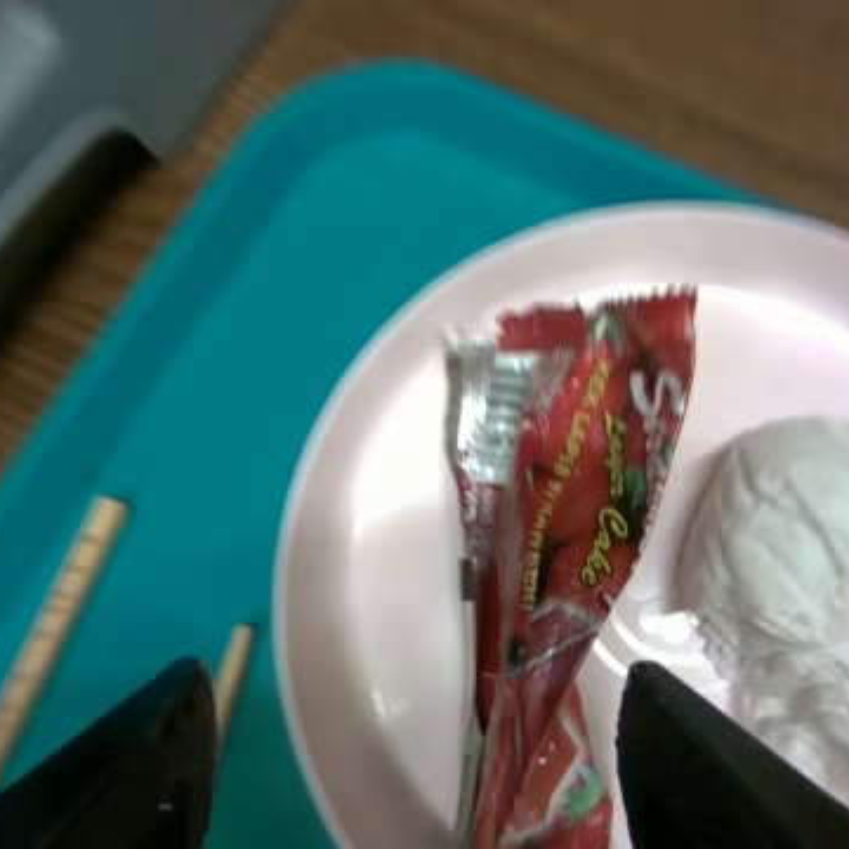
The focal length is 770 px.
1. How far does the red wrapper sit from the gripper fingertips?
9.4 cm
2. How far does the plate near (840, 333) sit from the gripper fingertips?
15.7 cm
